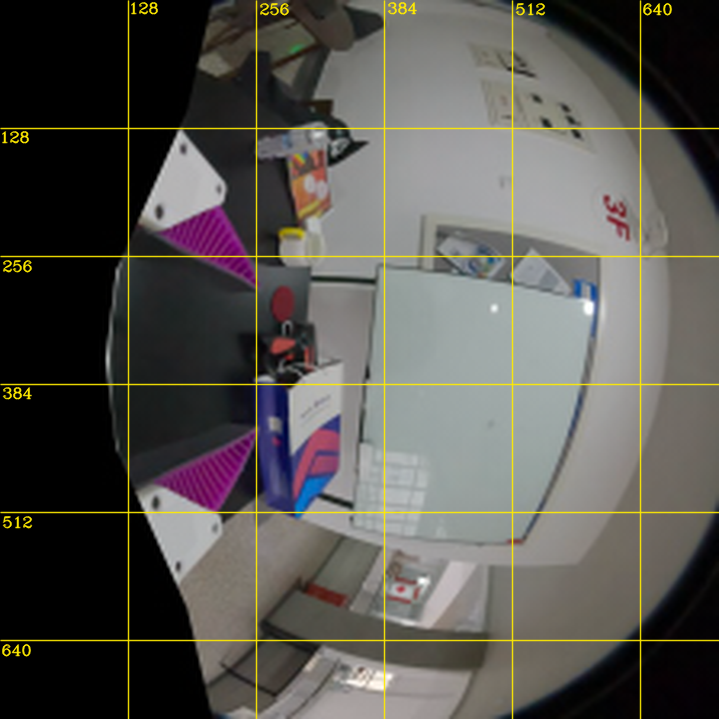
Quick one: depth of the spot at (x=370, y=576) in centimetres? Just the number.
351.3
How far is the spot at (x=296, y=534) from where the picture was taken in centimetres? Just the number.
262.2
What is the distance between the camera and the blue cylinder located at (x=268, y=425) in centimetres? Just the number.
63.9
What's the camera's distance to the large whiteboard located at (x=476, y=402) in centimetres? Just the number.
98.4
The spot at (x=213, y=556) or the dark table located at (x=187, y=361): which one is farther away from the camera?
spot at (x=213, y=556)
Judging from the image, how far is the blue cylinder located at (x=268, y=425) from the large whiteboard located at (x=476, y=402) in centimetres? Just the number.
74.3
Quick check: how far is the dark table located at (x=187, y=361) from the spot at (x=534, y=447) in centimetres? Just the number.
120.5
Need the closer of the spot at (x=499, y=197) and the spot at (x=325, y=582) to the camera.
spot at (x=499, y=197)
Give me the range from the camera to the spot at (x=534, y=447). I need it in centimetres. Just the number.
95.6
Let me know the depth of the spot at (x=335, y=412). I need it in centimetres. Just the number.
85.7
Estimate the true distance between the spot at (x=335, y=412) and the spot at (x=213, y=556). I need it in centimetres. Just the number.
163.8
